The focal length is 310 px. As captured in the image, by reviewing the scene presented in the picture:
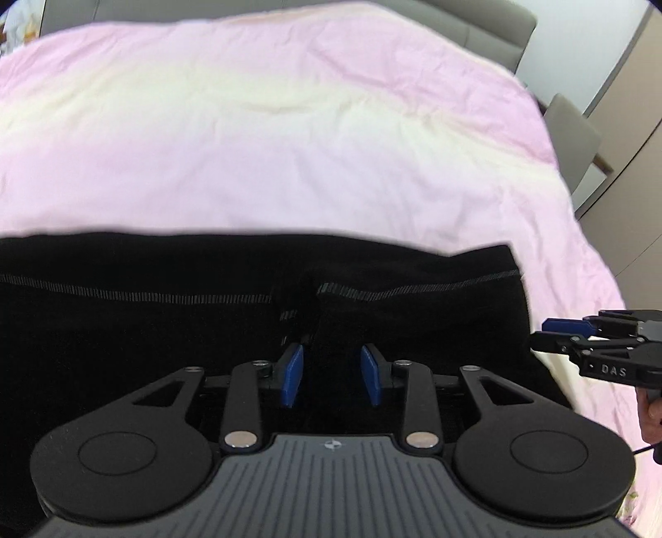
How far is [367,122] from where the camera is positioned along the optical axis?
18.79 inches

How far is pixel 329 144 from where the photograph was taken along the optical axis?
1.335 ft

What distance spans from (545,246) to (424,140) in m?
0.30

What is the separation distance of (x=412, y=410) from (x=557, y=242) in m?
0.60

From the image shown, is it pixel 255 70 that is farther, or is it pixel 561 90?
pixel 561 90

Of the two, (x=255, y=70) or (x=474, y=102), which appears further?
(x=474, y=102)

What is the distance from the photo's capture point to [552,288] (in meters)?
0.40

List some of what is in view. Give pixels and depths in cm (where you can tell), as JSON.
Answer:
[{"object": "grey headboard", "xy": [475, 29]}, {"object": "pink bedsheet", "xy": [289, 145], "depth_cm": 38.2}, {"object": "black pants", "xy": [165, 331]}]

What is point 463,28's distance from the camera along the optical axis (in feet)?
2.60

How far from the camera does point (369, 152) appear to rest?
1.399 ft

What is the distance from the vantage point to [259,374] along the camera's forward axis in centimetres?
9.6

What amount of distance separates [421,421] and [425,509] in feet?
0.09

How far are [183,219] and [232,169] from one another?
0.10 metres

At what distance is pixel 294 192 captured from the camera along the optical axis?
33.6 centimetres

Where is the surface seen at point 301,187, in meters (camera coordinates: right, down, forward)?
(-0.034, -0.102, 0.342)

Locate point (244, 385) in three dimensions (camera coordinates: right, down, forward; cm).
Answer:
(-2.6, 3.3, 8.5)

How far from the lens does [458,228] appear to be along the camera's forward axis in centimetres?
39.6

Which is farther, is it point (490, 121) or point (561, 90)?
point (561, 90)
